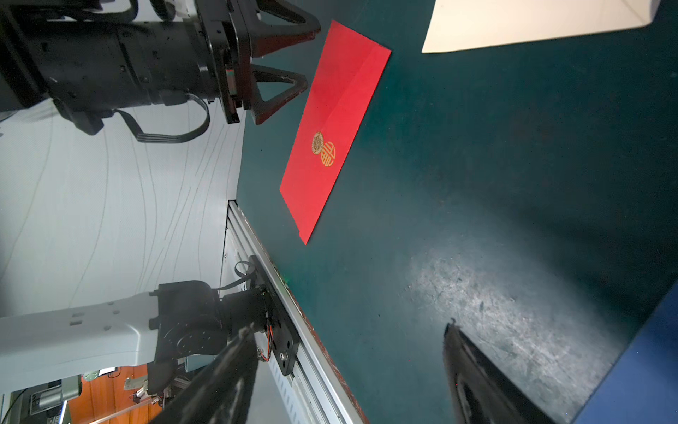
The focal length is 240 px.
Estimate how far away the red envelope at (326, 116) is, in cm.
27.2
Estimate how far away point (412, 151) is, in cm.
18.3
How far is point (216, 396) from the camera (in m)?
0.070
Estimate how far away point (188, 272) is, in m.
0.590
